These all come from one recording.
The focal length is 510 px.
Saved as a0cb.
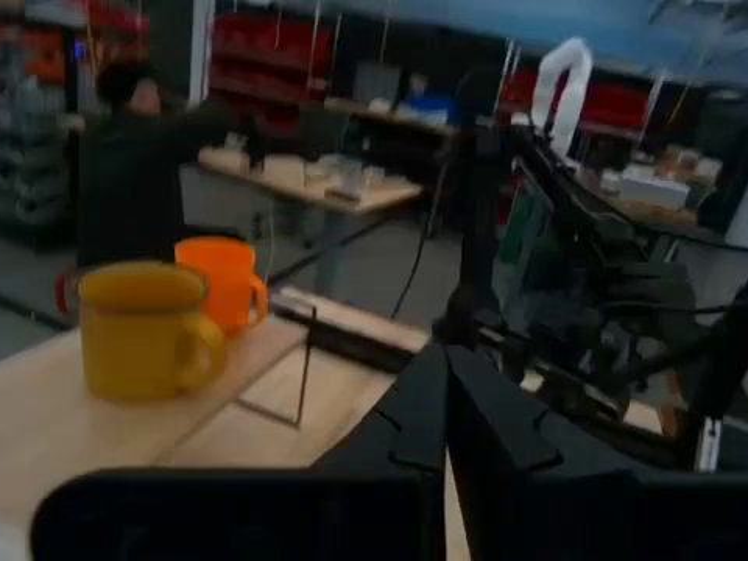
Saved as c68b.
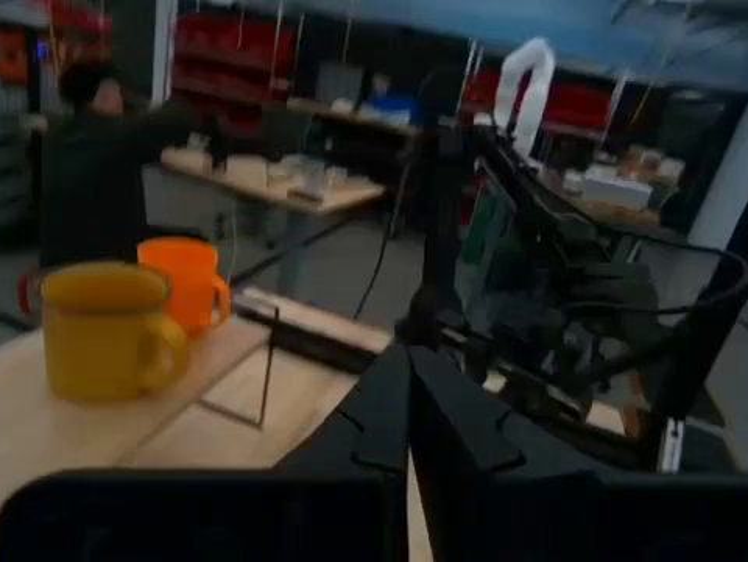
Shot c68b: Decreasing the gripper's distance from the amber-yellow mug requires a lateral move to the left.
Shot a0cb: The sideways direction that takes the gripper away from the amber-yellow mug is right.
